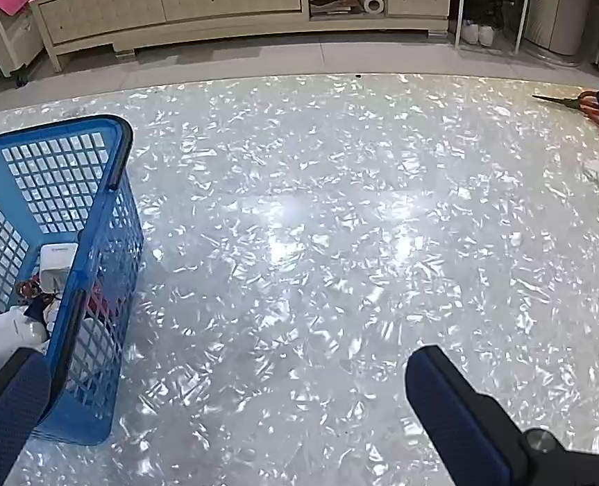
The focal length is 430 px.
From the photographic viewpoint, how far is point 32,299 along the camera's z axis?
31.3cm

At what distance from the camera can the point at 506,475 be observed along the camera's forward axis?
65 mm

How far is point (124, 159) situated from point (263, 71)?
129.2cm

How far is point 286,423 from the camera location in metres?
0.295

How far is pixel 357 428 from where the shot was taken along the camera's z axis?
0.290 metres

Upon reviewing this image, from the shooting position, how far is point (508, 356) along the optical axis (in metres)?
0.319

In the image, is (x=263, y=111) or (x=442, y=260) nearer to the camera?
(x=442, y=260)

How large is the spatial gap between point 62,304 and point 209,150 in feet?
1.057

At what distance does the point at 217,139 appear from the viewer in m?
0.503

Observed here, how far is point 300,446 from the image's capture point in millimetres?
283

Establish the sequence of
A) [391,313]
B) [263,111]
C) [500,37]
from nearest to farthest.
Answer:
[391,313] → [263,111] → [500,37]

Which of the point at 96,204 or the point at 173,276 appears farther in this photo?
the point at 173,276

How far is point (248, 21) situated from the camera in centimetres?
152.0

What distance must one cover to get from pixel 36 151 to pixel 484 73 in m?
1.580

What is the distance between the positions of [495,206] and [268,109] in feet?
1.016

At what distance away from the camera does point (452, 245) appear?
1.288 ft

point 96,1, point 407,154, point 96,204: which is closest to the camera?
point 96,204

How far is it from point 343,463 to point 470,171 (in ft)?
1.108

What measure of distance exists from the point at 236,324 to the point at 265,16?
1512 millimetres

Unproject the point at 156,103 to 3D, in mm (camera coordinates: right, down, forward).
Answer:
(-202, -202, 566)

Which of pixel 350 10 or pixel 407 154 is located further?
pixel 350 10

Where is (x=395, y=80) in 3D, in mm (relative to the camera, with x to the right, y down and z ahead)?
(147, -234, 580)

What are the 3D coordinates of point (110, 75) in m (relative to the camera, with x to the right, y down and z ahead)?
(-0.759, -0.690, 1.520)
